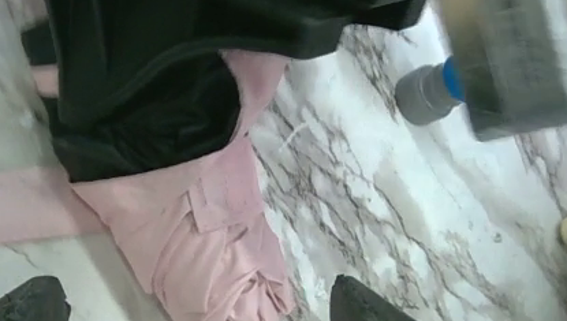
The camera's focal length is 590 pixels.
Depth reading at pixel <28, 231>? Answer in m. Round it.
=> 0.22 m
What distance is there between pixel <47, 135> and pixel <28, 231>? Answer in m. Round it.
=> 0.04 m
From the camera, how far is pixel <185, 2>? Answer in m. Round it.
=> 0.17 m
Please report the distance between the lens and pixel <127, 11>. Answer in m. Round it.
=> 0.18 m
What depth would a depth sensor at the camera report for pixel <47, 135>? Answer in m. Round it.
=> 0.24 m
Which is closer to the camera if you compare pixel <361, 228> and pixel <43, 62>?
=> pixel <43, 62>
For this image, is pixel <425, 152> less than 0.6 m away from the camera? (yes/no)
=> yes
